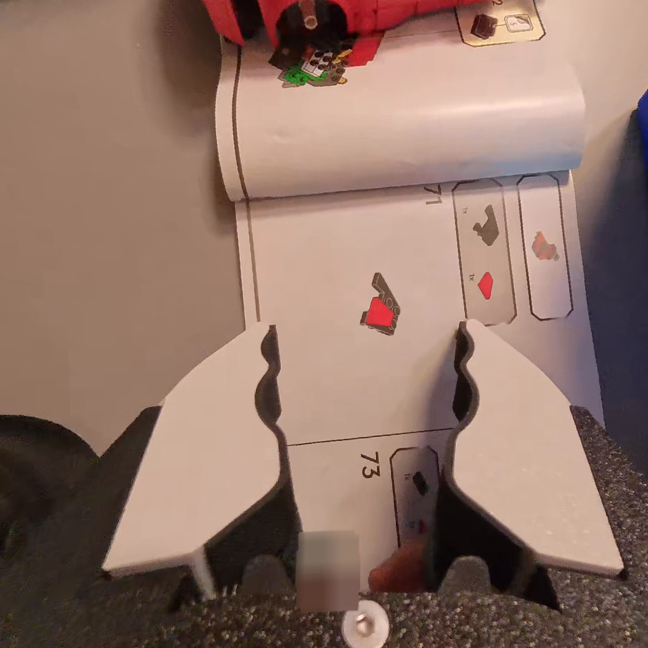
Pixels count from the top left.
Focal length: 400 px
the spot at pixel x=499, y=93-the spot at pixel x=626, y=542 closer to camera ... spot at pixel x=626, y=542
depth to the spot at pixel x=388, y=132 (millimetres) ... 145
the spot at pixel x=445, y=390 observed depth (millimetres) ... 139
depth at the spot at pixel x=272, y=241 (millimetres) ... 155
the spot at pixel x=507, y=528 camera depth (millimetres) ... 60
